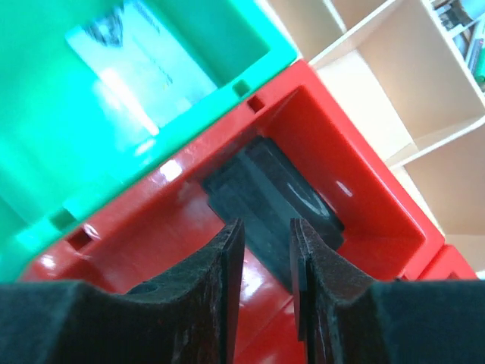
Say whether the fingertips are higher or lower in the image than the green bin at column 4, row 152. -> lower
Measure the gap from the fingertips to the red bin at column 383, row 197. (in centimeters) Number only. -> 6.3
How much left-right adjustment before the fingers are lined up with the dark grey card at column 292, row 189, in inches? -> right: 0.6
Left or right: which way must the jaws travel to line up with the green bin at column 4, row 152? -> left
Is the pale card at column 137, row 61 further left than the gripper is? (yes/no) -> yes
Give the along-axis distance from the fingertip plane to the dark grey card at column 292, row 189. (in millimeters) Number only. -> 61
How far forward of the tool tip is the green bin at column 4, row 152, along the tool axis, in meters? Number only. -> 0.052
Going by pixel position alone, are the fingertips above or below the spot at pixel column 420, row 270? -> above
